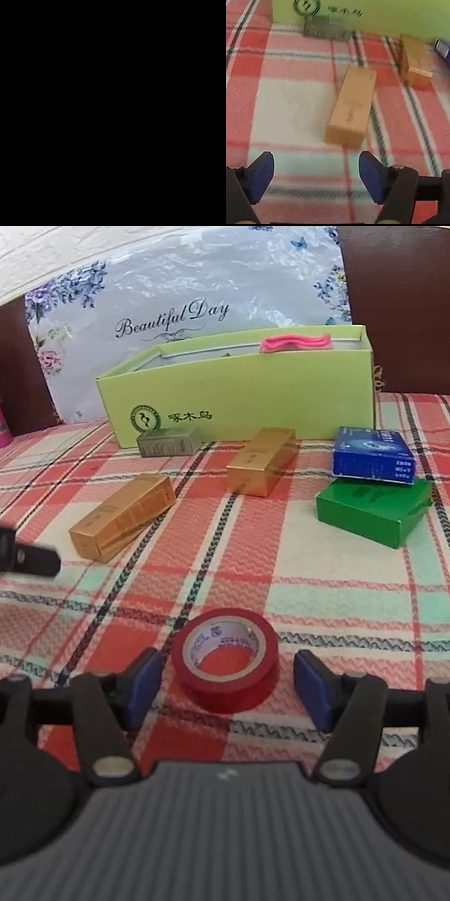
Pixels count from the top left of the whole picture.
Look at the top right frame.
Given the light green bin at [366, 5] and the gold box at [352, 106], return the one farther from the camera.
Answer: light green bin
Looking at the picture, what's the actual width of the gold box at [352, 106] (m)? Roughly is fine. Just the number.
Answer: 0.03
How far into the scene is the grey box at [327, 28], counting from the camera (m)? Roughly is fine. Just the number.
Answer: 0.29
